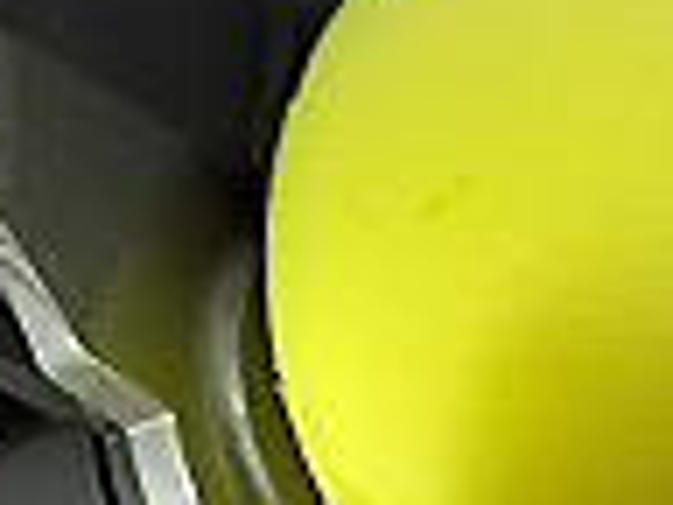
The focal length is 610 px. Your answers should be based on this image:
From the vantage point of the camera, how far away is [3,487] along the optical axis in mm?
160

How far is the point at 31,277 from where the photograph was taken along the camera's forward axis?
127 millimetres

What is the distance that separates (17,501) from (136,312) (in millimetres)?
68

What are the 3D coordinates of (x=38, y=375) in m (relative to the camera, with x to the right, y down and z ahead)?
(-0.063, 0.026, 0.130)

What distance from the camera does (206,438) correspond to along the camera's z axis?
0.137 meters

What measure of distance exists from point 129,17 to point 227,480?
0.235 metres

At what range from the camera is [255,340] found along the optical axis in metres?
0.147

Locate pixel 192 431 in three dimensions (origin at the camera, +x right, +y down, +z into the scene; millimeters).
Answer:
(-32, 40, 135)

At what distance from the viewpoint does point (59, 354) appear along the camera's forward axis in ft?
0.412

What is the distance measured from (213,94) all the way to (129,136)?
0.124 meters

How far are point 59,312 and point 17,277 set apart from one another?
1.2 cm

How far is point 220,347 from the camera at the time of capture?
0.473 feet

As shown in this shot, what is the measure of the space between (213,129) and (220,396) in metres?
0.165

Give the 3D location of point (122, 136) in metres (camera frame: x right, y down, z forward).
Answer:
(-0.053, -0.029, 0.156)

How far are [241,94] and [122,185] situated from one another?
0.431 feet

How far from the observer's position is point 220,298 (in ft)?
0.495

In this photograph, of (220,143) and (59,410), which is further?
(220,143)

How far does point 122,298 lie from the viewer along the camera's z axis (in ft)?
0.444

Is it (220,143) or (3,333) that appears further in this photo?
(220,143)

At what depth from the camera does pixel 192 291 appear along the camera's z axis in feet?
0.485

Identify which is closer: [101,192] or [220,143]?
[101,192]
